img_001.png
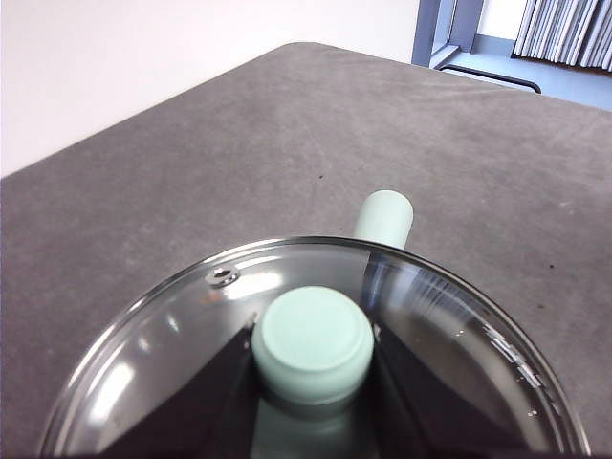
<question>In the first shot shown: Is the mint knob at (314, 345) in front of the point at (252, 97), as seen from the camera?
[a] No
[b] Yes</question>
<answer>[b]</answer>
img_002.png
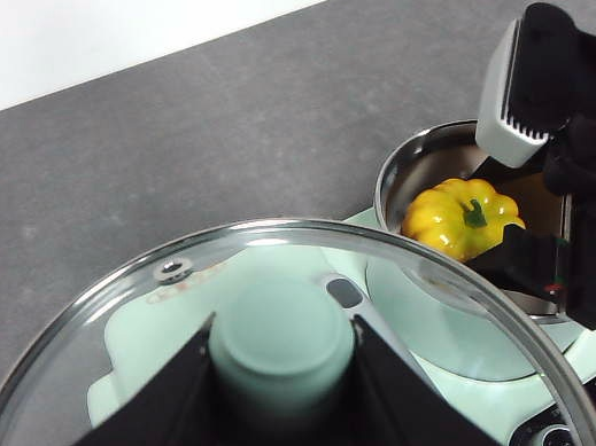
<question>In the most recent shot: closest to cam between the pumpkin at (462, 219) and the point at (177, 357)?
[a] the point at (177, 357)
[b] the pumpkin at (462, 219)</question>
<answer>[a]</answer>
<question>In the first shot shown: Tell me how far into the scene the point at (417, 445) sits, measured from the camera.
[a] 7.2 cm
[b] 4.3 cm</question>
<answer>[a]</answer>
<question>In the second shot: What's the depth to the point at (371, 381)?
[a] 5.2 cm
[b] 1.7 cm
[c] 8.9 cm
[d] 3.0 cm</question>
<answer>[c]</answer>
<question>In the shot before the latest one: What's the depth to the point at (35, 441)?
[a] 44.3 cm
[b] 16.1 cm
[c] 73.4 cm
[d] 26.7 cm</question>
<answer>[d]</answer>
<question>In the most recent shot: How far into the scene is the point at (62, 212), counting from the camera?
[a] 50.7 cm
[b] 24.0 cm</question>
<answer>[a]</answer>
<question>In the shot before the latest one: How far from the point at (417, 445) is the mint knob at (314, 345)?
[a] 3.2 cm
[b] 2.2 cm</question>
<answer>[a]</answer>
